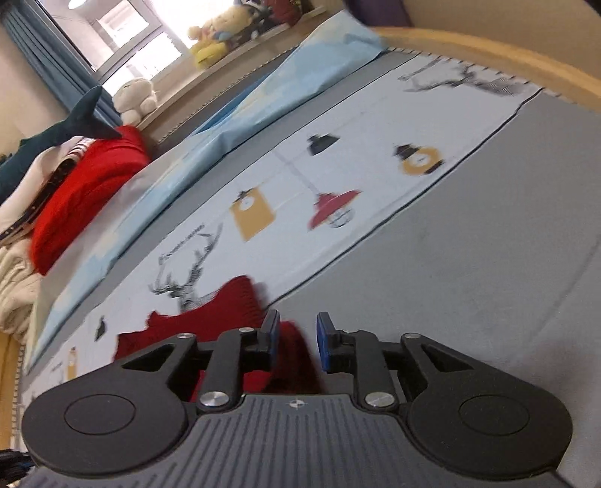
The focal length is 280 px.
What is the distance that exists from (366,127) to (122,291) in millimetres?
616

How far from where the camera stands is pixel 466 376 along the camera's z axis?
0.198 feet

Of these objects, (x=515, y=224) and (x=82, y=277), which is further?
(x=82, y=277)

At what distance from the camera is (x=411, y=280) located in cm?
26.3

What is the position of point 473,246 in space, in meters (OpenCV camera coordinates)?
(0.176, -0.006, 0.245)

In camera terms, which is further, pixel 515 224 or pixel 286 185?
pixel 286 185

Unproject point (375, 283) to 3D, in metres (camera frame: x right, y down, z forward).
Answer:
(0.079, 0.032, 0.281)

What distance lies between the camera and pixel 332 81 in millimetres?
611

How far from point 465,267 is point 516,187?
5.02 inches

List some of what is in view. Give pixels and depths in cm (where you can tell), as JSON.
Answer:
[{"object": "folded red blanket", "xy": [86, 187], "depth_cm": 67.4}, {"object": "dark blue shark plush", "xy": [64, 131]}]

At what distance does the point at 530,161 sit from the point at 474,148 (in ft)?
0.276

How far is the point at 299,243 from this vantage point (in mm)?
366

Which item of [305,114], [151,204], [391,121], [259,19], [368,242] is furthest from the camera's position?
[259,19]

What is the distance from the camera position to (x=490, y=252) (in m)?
0.231

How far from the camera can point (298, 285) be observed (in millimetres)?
329

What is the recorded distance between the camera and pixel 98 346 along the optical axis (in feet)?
1.617

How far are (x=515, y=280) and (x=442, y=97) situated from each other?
1.180 ft

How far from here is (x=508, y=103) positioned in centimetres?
31.2
